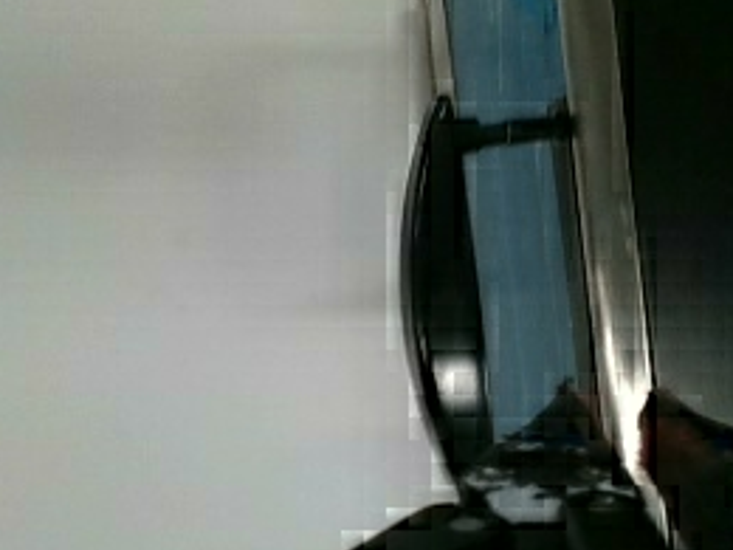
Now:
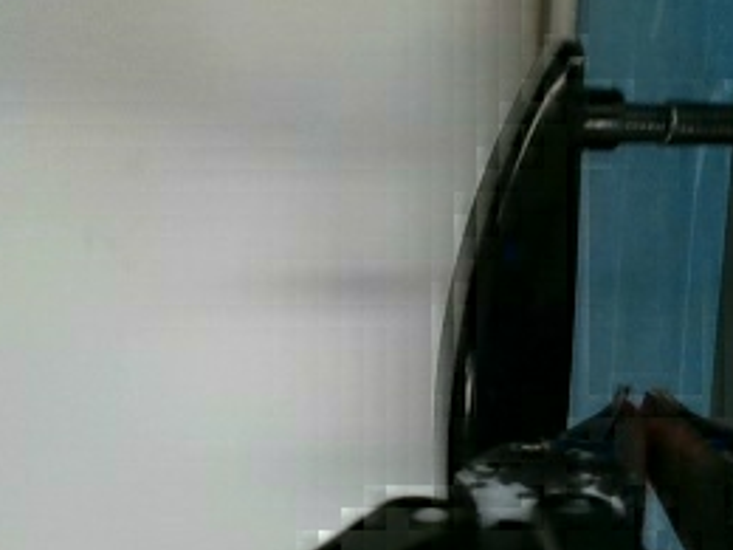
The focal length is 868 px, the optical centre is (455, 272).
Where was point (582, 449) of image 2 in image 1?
on the gripper
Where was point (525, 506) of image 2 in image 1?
on the gripper
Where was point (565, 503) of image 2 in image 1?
on the gripper
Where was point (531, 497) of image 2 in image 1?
on the gripper
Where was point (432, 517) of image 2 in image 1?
on the gripper
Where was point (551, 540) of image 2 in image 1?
on the gripper
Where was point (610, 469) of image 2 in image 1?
on the gripper
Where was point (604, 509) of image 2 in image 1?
on the gripper
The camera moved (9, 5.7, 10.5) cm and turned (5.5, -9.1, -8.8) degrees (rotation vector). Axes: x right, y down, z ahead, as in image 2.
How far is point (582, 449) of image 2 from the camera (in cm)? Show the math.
Same point in image 1: it moves with the camera, so can't triangulate
Depth ≈ 13.6 cm
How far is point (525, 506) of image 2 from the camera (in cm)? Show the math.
Same point in image 1: it moves with the camera, so can't triangulate
Depth ≈ 11.2 cm
